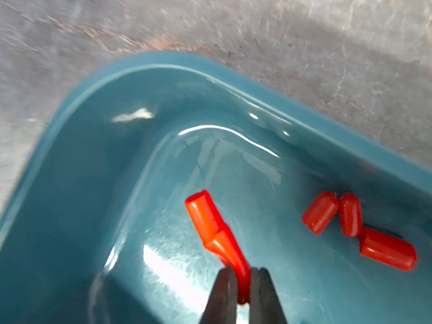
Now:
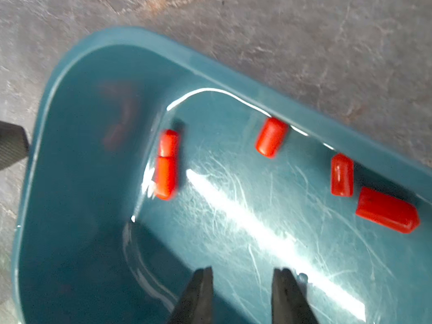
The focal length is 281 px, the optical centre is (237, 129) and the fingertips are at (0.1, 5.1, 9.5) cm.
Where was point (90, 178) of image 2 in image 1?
[73, 222]
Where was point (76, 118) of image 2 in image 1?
[77, 147]
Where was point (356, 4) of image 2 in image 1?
[351, 68]
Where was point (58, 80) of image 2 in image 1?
[76, 101]
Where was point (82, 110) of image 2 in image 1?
[86, 138]
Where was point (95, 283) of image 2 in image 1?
out of view
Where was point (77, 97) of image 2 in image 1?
[87, 123]
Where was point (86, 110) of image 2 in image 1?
[90, 138]
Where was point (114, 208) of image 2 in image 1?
[84, 260]
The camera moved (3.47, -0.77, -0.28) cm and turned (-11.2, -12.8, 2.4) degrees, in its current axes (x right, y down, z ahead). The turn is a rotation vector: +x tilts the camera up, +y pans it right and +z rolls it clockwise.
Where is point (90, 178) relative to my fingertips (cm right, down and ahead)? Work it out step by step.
Match in image 1: (73, 222)
Lens distortion: small
Corrected for the turn = (73, 222) rotated by (11.2, 12.8, -2.4) degrees = (156, 163)
Shift in x = 156 − 90 = 66 px
Pixels from centre = 156 − 237 = -81 px
Depth = (focal length × move right − pixels from centre × move ahead) ÷ shift = (281 × 3.47 − (-81) × (-0.28)) ÷ 66 = (975.07 − 22.68) ÷ 66 = 952.39 ÷ 66 = 14.4 cm
Right of the camera = (x − centre x) × depth ÷ focal length = (90 − 237) × 14.4 ÷ 281 = -7.5 cm
Down from the camera = (y − centre y) × depth ÷ focal length = (178 − 129) × 14.4 ÷ 281 = 2.5 cm
From the fingertips = (right, down, depth) − fingertips = (-7.5, 2.5, 14.4) − (0.1, 5.1, 9.5) = (-7.6, -2.6, 4.9) cm
Between the fingers? no
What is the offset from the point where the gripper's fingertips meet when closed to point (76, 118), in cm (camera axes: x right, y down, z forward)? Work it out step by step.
Match in image 1: (77, 147)
Lens distortion: small
Corrected for the turn = (77, 147) rotated by (11.2, 12.8, -2.4) degrees = (151, 97)
Shift in x = 151 − 76 = 75 px
Pixels from centre = 151 − 237 = -86 px
Depth = (focal length × move right − pixels from centre × move ahead) ÷ shift = (281 × 3.47 − (-86) × (-0.28)) ÷ 75 = (975.07 − 24.08) ÷ 75 = 950.99 ÷ 75 = 12.7 cm
Right of the camera = (x − centre x) × depth ÷ focal length = (76 − 237) × 12.7 ÷ 281 = -7.3 cm
Down from the camera = (y − centre y) × depth ÷ focal length = (118 − 129) × 12.7 ÷ 281 = -0.5 cm
From the fingertips = (right, down, depth) − fingertips = (-7.3, -0.5, 12.7) − (0.1, 5.1, 9.5) = (-7.4, -5.6, 3.2) cm
Between the fingers? no
